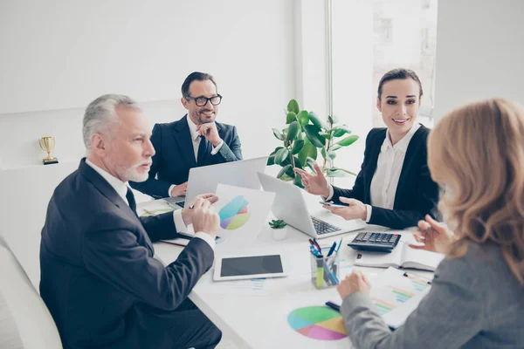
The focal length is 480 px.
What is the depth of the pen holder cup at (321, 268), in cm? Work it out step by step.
Edge pixels: (324, 255), (324, 288)
Physical size ≈ 10.5 cm
Apparent size = 288 - 255 = 33 px
Depth = focal length * physical size / apparent size = 480 * 10.5 / 33 = 152.7 cm
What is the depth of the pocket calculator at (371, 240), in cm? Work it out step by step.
Edge pixels: (352, 240), (398, 243)
Physical size ≈ 17.1 cm
Apparent size = sqrt((398 - 352)^2 + (243 - 240)^2) = 46 px
Depth = focal length * physical size / apparent size = 480 * 17.1 / 46 = 178.4 cm
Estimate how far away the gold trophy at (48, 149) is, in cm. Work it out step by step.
Edge pixels: (46, 136), (50, 164)
Physical size ≈ 21.9 cm
Apparent size = sqrt((50 - 46)^2 + (164 - 136)^2) = 28 px
Depth = focal length * physical size / apparent size = 480 * 21.9 / 28 = 375.4 cm
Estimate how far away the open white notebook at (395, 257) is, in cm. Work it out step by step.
Edge pixels: (359, 253), (441, 260)
Physical size ≈ 28.4 cm
Apparent size = sqrt((441 - 359)^2 + (260 - 253)^2) = 82 px
Depth = focal length * physical size / apparent size = 480 * 28.4 / 82 = 166.2 cm
